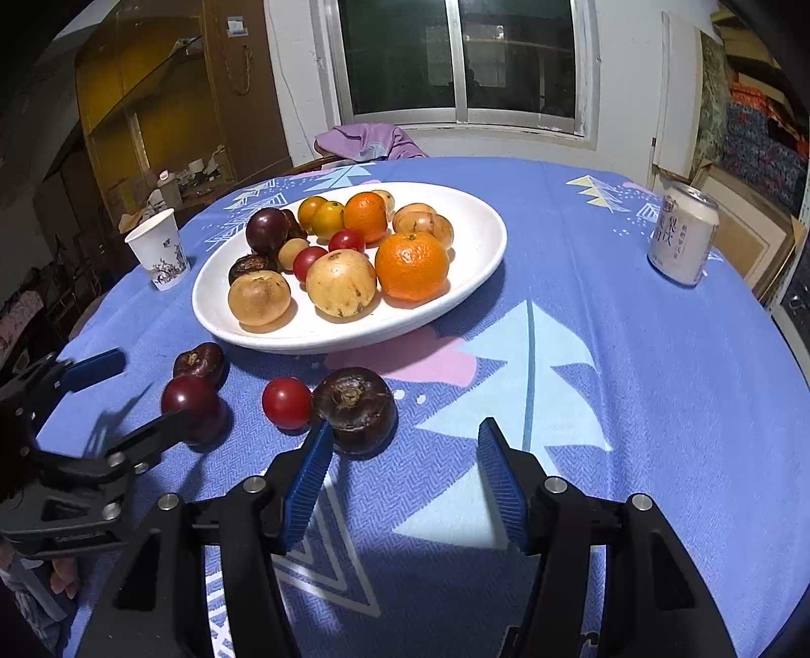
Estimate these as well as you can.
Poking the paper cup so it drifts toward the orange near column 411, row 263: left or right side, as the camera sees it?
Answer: left
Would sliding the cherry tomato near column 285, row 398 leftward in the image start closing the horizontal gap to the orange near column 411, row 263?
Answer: no
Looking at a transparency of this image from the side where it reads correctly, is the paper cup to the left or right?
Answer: left
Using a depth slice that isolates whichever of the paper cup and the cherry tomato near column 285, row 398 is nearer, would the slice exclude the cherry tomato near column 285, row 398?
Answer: no
